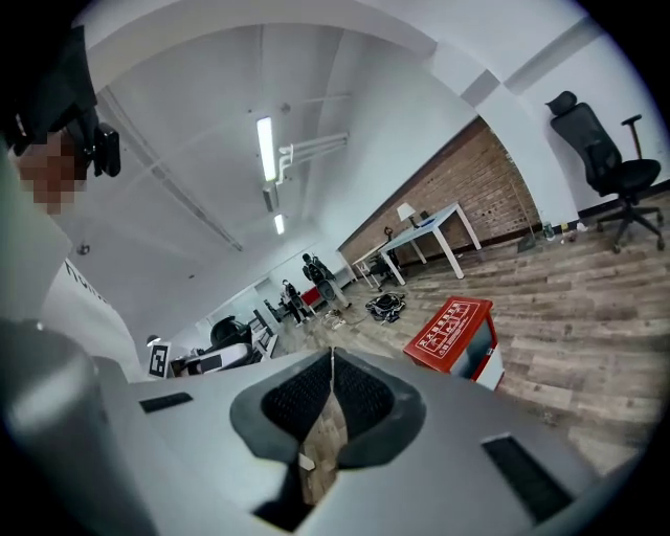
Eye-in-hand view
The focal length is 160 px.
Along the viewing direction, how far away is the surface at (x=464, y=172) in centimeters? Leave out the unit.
144
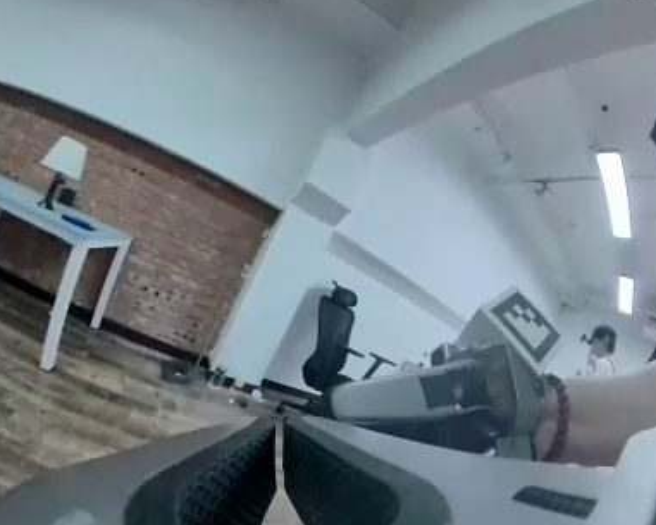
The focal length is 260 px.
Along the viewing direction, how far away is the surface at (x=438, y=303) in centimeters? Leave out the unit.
277
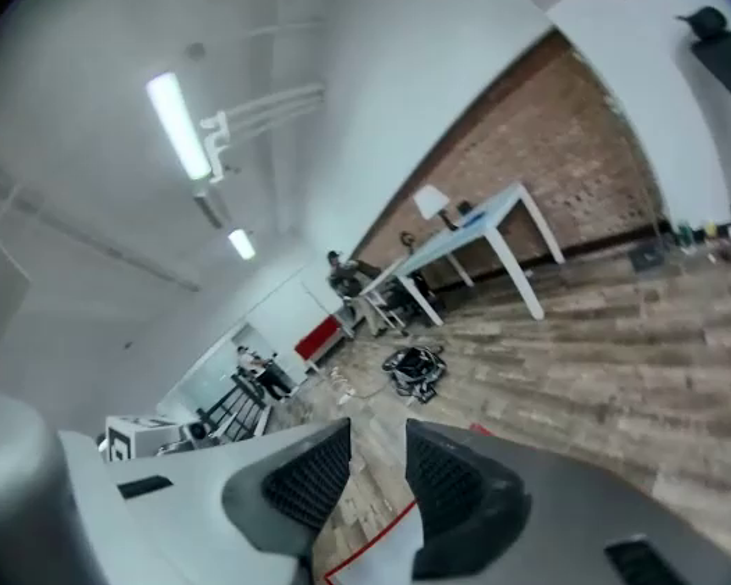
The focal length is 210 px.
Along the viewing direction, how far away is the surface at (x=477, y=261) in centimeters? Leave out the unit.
220
